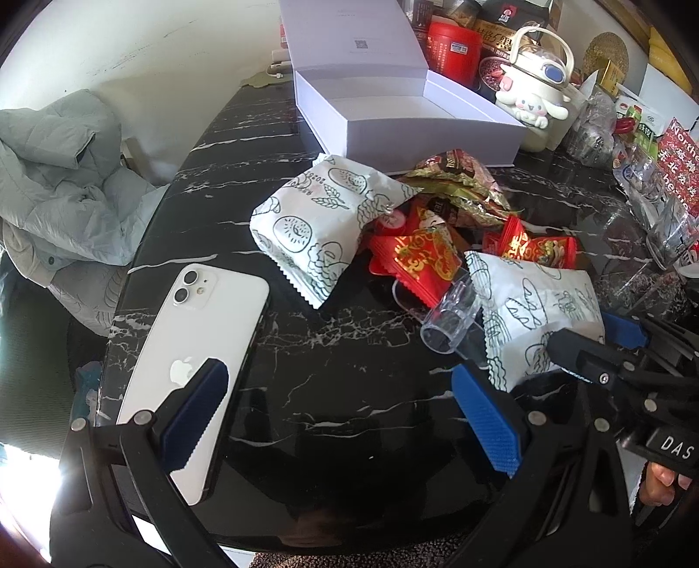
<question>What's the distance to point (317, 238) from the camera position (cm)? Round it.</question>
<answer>13 cm</answer>
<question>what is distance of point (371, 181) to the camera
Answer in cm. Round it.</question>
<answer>15 cm</answer>
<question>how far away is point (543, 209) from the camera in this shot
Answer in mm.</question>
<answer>222 mm</answer>
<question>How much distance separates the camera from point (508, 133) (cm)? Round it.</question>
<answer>22 cm</answer>
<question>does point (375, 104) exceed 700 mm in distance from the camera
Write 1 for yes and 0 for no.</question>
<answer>0</answer>
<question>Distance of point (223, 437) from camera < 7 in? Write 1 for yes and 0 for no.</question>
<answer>1</answer>
